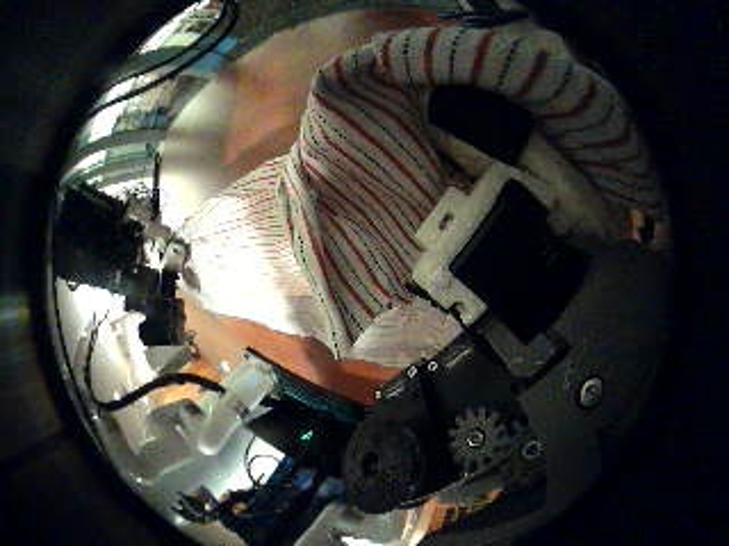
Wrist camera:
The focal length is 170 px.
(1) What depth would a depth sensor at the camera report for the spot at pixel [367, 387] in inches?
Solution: 8.9 inches
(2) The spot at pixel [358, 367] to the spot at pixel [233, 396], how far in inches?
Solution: 16.3 inches
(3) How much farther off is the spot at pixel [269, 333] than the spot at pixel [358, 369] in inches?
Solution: 2.0 inches
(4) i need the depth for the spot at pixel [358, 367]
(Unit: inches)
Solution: 8.6 inches
